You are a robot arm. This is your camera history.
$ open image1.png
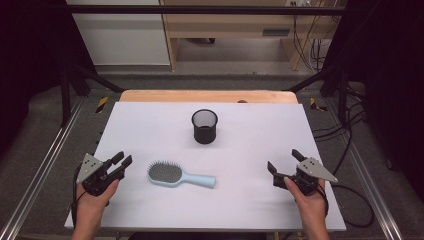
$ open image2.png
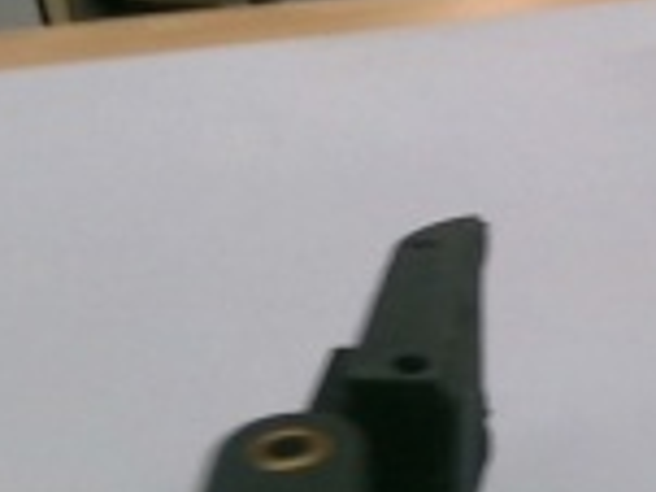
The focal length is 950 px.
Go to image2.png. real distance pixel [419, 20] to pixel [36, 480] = 335 millimeters.
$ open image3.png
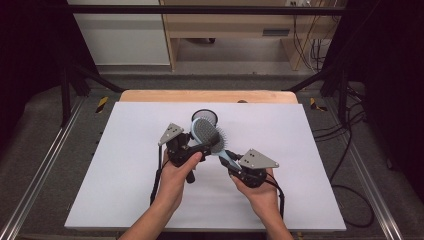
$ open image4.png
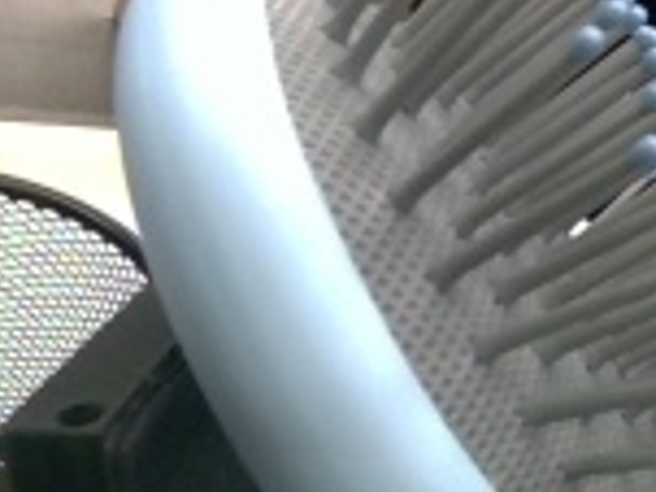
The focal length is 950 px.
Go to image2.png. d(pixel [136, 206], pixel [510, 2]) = 275 millimeters.
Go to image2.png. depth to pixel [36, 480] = 231 millimeters.
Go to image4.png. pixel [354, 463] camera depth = 71 millimeters.
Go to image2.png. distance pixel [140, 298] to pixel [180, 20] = 257 millimeters.
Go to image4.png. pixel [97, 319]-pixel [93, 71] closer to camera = Pixel [97, 319].
